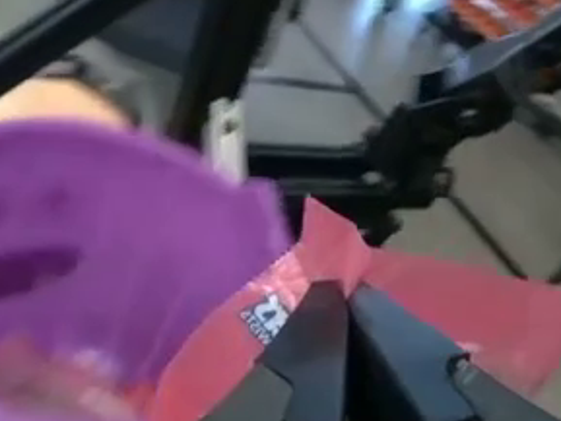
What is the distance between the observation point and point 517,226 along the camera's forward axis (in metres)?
2.45

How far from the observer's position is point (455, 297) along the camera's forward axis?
108 millimetres

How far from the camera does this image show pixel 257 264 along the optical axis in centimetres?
27.5

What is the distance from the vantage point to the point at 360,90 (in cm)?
286.8

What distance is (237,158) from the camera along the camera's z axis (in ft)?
1.43

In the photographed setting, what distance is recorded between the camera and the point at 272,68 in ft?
8.79

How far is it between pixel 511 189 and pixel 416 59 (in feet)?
3.52

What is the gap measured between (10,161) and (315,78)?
257.2 centimetres

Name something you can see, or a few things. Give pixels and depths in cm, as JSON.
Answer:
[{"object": "red candy packet", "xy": [474, 323], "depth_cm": 10.8}]

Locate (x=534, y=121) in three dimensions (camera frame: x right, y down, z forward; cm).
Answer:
(137.1, -48.2, 337.4)

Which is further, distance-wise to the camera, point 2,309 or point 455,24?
point 455,24

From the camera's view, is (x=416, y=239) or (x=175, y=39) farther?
(x=416, y=239)

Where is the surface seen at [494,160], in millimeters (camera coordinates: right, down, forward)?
(972, -230, 2854)

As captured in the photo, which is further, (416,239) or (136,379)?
(416,239)

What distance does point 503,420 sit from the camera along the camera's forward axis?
6.1 cm

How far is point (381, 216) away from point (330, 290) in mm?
493

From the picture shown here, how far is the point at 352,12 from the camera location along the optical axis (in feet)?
11.92

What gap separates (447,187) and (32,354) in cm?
43.5
